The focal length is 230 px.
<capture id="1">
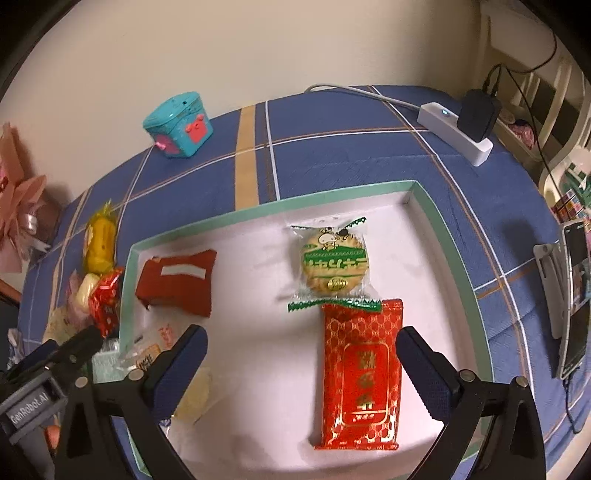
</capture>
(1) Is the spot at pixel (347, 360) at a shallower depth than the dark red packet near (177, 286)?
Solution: Yes
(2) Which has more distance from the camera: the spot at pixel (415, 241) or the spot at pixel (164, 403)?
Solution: the spot at pixel (415, 241)
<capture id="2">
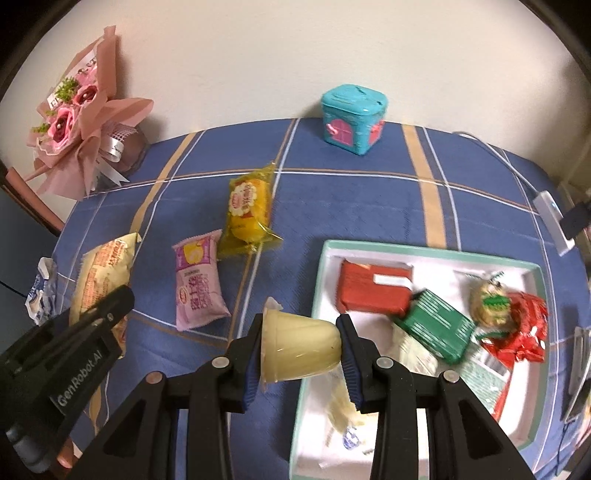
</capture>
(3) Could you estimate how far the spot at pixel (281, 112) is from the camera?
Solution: Somewhere near 37 cm.
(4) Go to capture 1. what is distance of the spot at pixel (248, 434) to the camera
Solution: It's about 14 cm away.
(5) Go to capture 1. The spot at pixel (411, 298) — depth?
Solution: 16 cm or so.
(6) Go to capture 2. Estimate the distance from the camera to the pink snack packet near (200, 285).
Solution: I'd estimate 21 cm.
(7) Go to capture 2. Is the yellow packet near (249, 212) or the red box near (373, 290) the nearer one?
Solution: Going with the red box.
